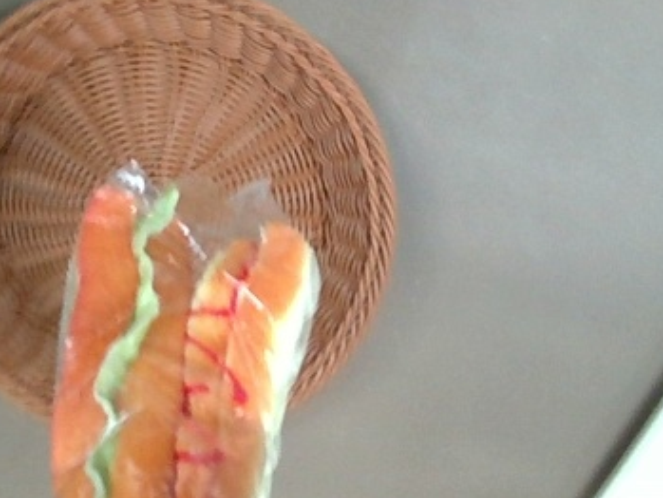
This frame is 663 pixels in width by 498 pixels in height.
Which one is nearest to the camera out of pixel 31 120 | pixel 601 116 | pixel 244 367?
pixel 244 367

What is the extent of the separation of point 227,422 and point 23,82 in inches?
14.68

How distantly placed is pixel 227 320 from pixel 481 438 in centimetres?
47.3

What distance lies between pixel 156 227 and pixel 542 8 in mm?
413

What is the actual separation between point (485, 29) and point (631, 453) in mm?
330

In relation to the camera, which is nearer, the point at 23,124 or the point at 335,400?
the point at 23,124

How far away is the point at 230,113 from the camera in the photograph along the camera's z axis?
45.4 centimetres

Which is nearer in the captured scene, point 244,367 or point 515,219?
point 244,367

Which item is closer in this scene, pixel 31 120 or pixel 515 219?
pixel 31 120

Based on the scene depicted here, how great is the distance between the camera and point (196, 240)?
0.432ft

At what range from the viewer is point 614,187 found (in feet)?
1.697

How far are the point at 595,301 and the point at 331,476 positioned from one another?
0.227 metres

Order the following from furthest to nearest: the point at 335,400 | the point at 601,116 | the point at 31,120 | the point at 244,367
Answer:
the point at 335,400 → the point at 601,116 → the point at 31,120 → the point at 244,367

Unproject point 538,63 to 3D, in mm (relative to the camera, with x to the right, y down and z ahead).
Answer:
(133, -121, 487)

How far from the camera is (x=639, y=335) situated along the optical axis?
551mm

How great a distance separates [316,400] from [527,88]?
0.258 meters

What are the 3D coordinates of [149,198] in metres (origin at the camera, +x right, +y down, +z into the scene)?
(-0.036, -0.010, 0.143)

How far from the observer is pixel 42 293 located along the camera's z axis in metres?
0.473

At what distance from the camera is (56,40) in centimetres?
41.0

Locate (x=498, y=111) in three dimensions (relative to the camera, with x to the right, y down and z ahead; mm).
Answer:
(109, -91, 492)

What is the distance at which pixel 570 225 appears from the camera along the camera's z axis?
52.1 centimetres

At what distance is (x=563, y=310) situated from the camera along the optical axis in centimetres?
53.8

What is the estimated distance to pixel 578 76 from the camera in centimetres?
49.3
